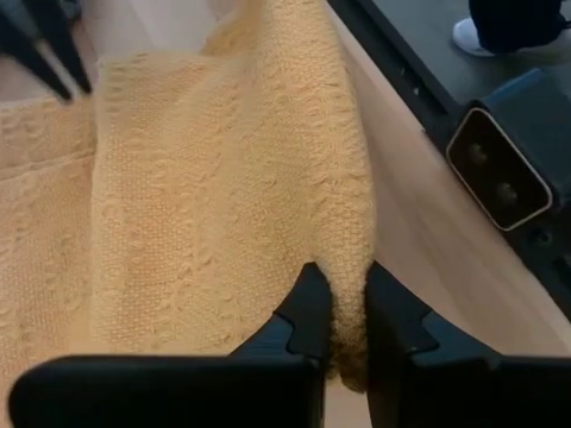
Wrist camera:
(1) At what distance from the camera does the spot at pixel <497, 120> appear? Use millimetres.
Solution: 129 mm, roughly.
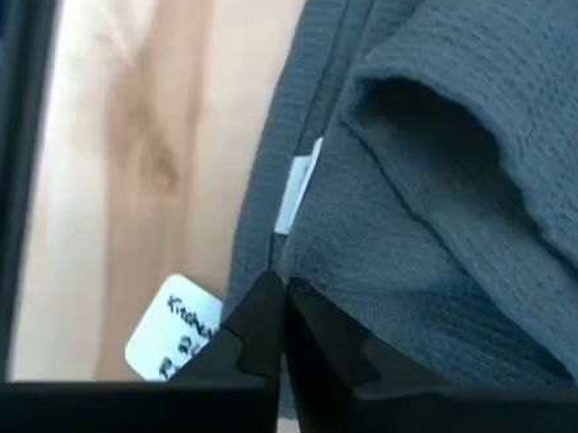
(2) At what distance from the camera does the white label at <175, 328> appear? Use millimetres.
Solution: 139 mm, roughly.
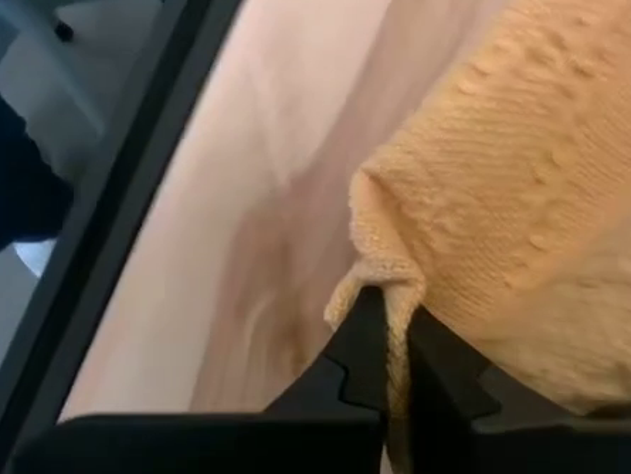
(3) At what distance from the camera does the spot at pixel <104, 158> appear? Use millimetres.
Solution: 122 mm, roughly.
